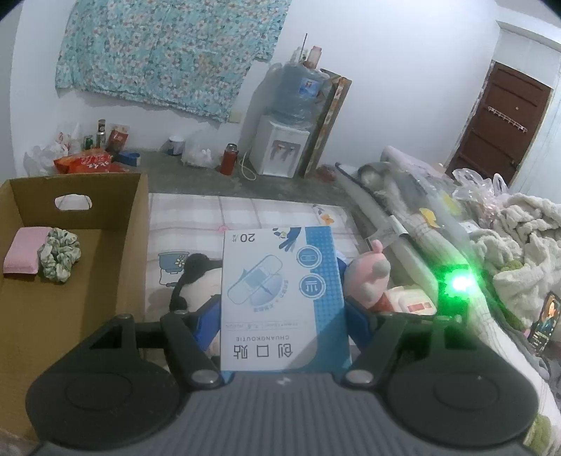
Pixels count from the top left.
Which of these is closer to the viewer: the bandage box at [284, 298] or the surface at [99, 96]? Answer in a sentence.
It looks like the bandage box at [284, 298] is nearer.

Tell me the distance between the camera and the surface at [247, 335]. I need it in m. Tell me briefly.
Estimated at 0.121 m.

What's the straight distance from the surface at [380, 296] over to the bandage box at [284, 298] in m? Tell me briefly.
Around 0.331 m, point to point.

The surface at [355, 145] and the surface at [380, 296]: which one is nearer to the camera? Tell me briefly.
The surface at [380, 296], I think.

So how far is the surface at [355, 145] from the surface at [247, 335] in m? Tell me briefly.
2.056 m

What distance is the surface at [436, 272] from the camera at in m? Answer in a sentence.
Its depth is about 0.446 m.

